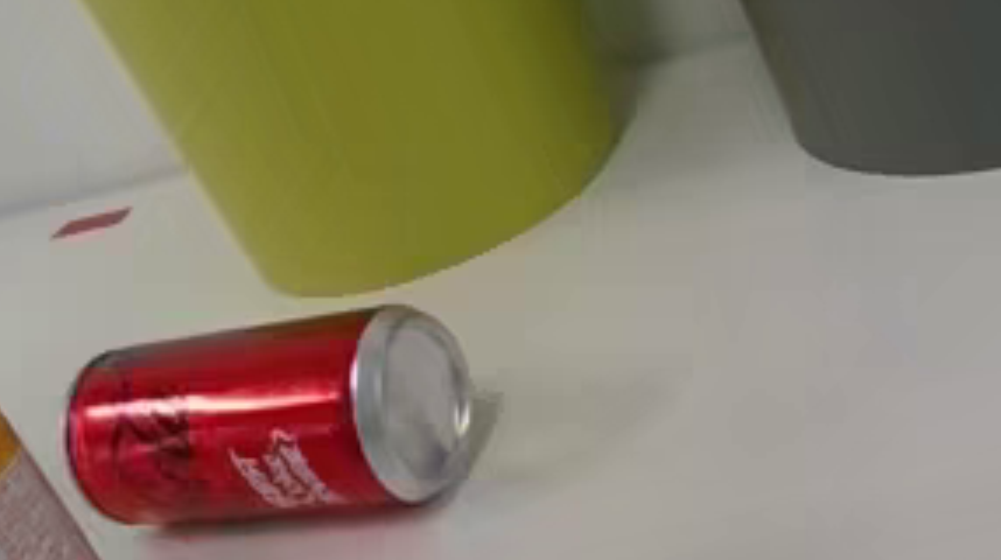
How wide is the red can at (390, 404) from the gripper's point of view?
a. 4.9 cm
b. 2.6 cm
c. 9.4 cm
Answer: a
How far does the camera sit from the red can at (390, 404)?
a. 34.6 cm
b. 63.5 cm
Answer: a
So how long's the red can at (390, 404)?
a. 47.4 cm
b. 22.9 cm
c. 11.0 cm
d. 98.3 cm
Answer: c
